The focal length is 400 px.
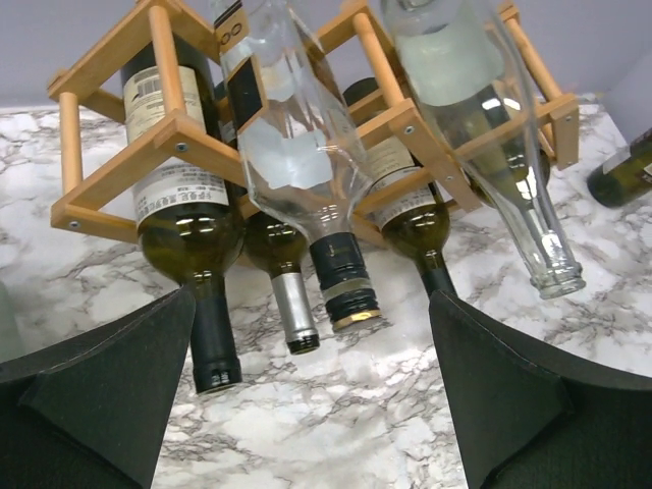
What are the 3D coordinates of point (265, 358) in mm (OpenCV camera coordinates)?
(-66, 112, 413)

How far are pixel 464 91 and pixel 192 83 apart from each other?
0.207 metres

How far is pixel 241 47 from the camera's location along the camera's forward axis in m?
0.263

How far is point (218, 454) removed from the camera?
0.367 metres

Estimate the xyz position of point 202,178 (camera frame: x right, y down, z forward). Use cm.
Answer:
(-8.6, -4.8, 27.0)

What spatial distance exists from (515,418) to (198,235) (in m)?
0.222

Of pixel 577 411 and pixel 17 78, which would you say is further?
pixel 17 78

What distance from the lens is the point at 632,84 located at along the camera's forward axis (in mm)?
736

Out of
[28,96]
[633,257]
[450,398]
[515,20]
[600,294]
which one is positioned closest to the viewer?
[450,398]

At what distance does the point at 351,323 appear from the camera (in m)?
0.208

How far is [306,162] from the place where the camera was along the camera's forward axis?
0.229m

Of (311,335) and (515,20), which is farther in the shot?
(515,20)

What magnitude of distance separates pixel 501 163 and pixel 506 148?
1.1 centimetres

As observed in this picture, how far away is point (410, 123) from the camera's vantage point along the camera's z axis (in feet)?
0.896

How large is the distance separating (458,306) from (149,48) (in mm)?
301

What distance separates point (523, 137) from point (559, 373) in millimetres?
252

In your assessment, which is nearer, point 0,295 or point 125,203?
point 0,295

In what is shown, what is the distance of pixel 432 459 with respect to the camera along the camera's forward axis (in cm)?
40.9

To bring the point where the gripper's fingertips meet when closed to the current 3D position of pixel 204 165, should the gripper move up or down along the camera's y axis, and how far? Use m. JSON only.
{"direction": "up", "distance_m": 0.071}

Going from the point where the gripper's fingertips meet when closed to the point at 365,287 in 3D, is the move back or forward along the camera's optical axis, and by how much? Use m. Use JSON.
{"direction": "forward", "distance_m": 0.065}

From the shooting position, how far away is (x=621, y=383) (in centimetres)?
6.5

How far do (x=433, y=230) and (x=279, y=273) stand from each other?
6.33 inches

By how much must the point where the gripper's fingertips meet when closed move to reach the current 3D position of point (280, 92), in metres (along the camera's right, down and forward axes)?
(-0.023, -0.114, 0.092)

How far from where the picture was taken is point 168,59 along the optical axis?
0.247m

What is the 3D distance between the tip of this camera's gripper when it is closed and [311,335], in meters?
0.197

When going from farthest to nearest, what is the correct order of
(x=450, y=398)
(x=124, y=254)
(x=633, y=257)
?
(x=633, y=257), (x=124, y=254), (x=450, y=398)

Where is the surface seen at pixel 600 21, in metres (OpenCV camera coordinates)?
(0.410, -0.345, 0.598)
